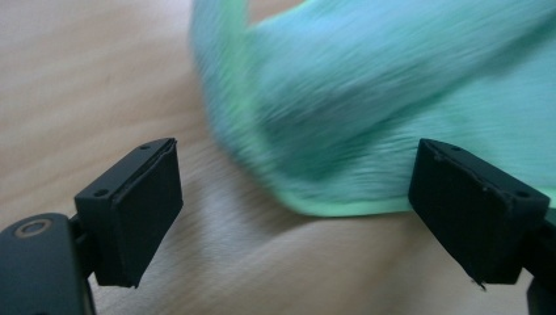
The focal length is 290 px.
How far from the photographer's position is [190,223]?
0.356 feet

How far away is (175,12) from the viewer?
0.501 ft

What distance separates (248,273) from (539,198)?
8.6 centimetres

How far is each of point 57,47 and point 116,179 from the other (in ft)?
0.376

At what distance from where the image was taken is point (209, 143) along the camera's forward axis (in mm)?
123

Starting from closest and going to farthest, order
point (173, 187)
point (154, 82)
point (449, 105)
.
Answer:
point (173, 187) < point (449, 105) < point (154, 82)

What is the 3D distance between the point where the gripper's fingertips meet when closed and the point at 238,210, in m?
0.032

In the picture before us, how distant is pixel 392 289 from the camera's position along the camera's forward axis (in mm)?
104

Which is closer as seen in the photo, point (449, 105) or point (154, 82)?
point (449, 105)

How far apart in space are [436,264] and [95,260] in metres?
0.113

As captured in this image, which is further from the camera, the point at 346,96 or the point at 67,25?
the point at 67,25

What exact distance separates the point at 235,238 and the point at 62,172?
75 mm

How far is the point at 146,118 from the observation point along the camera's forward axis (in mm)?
125

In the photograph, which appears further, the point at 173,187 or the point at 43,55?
the point at 43,55

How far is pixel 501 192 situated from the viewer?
6.4 cm

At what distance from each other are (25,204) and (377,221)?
13.4cm

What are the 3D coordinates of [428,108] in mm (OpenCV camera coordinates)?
(58, -19, 110)

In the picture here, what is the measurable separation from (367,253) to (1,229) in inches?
5.34

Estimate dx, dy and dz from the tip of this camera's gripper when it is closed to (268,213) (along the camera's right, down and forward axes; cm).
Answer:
(-1.4, 2.0, 0.0)

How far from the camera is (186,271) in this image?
0.102 metres

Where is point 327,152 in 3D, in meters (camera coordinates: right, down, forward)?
(0.018, -0.002, 0.104)

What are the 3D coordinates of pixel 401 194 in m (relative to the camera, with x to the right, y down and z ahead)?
(0.045, 0.013, 0.103)

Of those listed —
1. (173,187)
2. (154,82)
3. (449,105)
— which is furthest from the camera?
(154,82)

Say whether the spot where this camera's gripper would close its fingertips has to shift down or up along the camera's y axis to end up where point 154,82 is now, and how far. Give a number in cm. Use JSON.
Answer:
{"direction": "up", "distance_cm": 3.8}

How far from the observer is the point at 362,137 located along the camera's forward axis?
105 millimetres

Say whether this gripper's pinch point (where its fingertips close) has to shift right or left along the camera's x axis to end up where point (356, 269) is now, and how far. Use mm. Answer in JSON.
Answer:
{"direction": "right", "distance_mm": 19}

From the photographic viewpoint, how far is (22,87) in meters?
0.128
